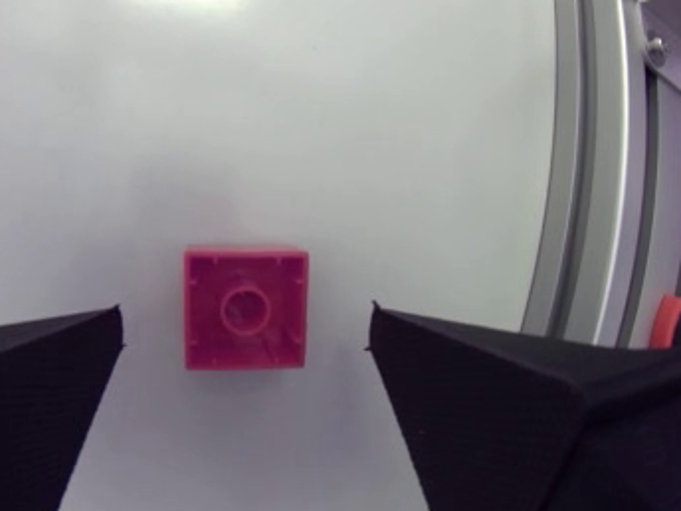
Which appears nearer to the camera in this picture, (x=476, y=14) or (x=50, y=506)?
(x=50, y=506)

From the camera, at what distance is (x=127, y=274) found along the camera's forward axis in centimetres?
12.3

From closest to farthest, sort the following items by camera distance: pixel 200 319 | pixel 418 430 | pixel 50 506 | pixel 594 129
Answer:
pixel 50 506
pixel 418 430
pixel 200 319
pixel 594 129

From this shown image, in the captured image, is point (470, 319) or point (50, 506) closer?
point (50, 506)

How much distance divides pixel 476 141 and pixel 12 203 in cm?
15.7

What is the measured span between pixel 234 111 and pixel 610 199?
12.8cm

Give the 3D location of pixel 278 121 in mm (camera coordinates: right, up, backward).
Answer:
(-18, 40, -131)

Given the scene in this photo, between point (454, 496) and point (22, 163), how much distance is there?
14.2 cm

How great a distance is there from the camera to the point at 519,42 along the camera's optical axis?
0.512 feet

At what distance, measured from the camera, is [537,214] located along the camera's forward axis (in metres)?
0.166

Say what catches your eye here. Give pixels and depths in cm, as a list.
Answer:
- red duplo brick [246,307]: 11.6 cm

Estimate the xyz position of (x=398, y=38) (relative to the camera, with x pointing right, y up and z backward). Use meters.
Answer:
(0.023, 0.072, -0.140)

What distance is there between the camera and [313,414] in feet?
0.481

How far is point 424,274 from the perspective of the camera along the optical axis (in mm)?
152

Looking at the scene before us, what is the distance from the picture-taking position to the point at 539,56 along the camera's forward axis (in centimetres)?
16.0

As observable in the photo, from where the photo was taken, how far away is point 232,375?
13.6 cm

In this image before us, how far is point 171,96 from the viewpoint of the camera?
0.120m

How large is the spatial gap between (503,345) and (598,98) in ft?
0.393
